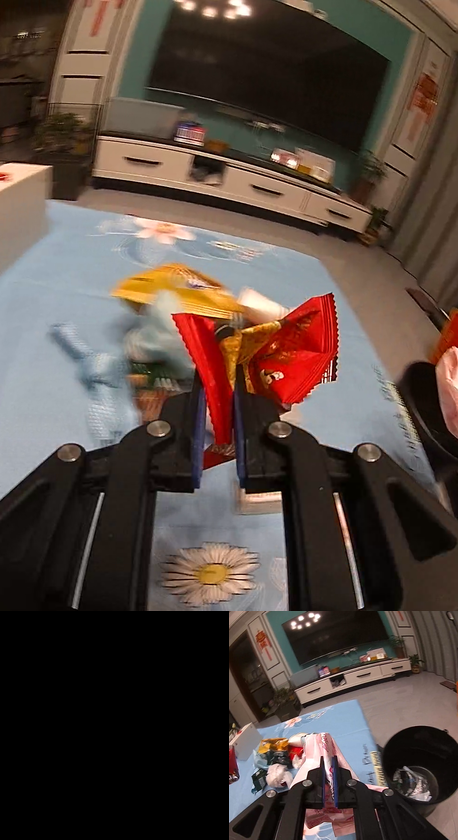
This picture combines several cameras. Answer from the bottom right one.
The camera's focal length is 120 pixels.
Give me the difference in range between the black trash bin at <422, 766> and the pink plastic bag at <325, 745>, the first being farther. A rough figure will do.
Roughly 0.2 meters.
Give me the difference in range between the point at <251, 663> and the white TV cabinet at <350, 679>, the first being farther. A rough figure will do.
Roughly 0.3 meters.
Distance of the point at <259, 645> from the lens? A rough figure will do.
Around 1.4 meters.
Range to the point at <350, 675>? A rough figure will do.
Close to 1.7 meters.
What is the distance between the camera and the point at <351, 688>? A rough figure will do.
Its depth is about 1.9 meters.
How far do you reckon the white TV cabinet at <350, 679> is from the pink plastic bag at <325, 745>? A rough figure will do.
Approximately 1.8 meters.
